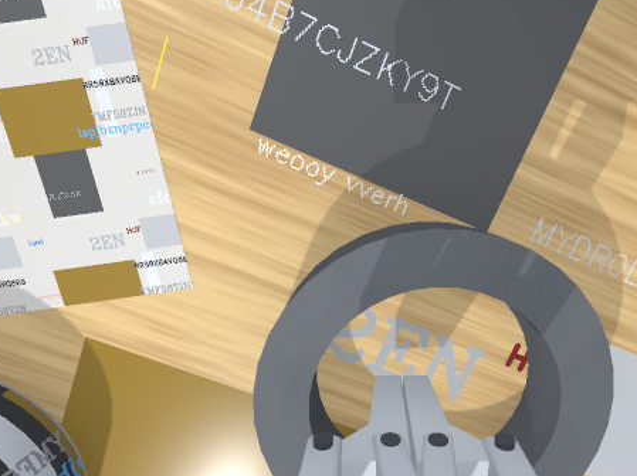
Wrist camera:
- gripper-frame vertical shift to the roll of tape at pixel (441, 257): up by 4.6 cm
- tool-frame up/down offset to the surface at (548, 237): up by 4.8 cm
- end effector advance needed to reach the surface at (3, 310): 1.1 cm
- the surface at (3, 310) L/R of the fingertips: left
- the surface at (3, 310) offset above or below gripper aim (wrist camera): up by 2.5 cm
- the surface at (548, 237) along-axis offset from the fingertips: 1.8 cm
